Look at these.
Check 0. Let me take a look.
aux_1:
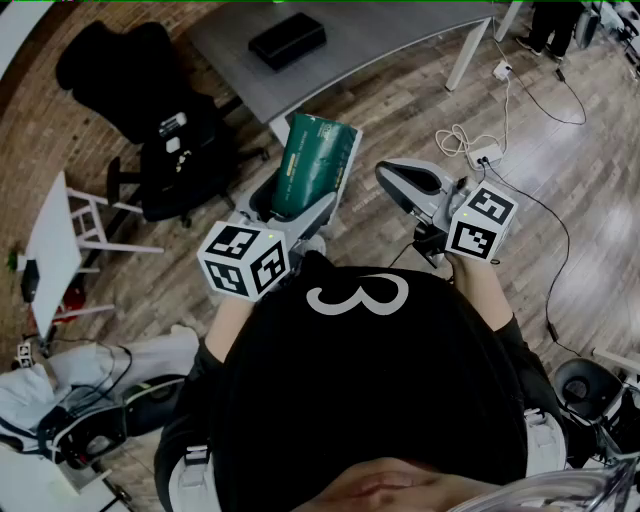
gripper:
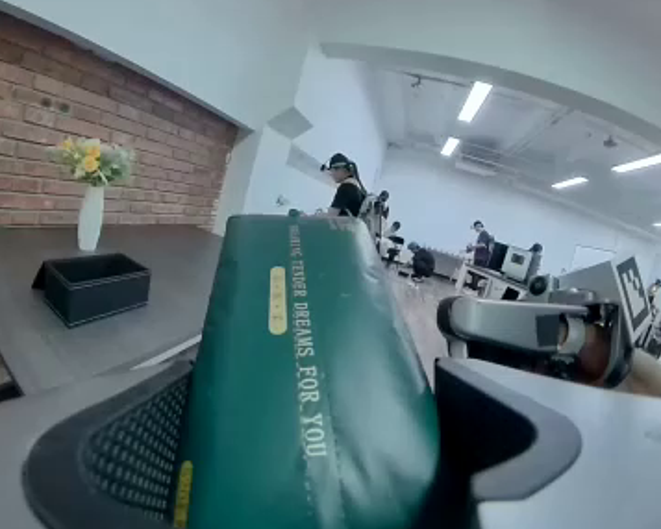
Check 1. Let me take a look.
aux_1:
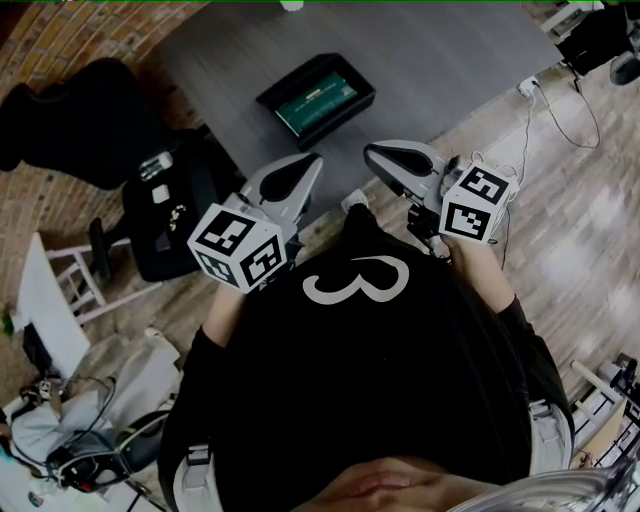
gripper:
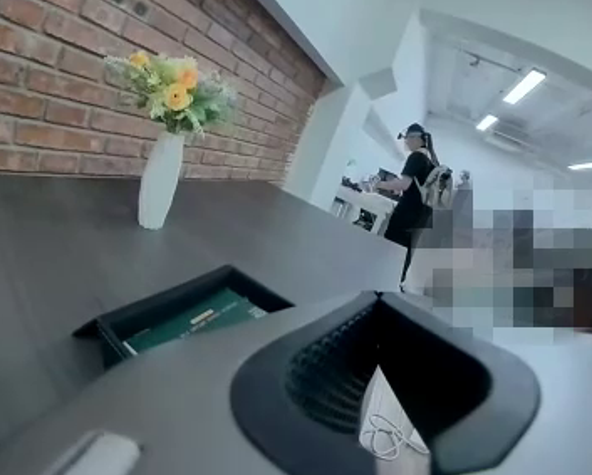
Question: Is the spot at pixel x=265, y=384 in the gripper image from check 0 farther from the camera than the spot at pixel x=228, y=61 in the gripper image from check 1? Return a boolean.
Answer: False

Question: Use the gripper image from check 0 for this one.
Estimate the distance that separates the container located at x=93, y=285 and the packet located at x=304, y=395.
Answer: 0.546 metres.

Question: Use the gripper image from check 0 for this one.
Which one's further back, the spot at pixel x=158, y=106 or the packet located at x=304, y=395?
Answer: The spot at pixel x=158, y=106.

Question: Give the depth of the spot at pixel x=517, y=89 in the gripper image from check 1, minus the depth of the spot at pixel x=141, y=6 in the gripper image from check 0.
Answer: 1.497 metres.

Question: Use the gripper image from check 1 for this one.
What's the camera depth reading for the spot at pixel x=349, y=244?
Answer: 0.915 metres.

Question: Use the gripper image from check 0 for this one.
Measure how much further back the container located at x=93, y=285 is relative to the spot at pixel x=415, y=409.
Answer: 0.333 metres.

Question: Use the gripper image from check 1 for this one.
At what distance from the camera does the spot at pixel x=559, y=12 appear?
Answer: 0.567 metres.

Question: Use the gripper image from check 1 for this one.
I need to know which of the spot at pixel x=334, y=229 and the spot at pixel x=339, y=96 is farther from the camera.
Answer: The spot at pixel x=339, y=96.

